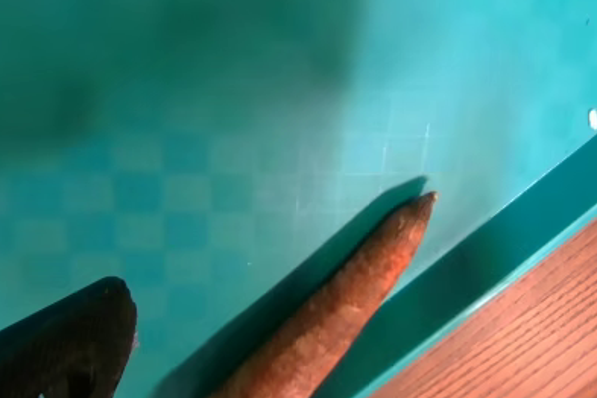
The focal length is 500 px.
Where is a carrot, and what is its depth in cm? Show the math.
Pixel: (286, 369)
Endpoints: (316, 292), (357, 333)
Size in pixels = sqrt((357 - 316)^2 + (333 - 292)^2) = 58 px
Real size: about 1.7 cm
Distance = focal length * real size / size in pixels = 500 * 1.7 / 58 = 14.7 cm
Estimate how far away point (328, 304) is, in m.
0.146
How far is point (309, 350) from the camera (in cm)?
14.5
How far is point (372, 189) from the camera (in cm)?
15.1
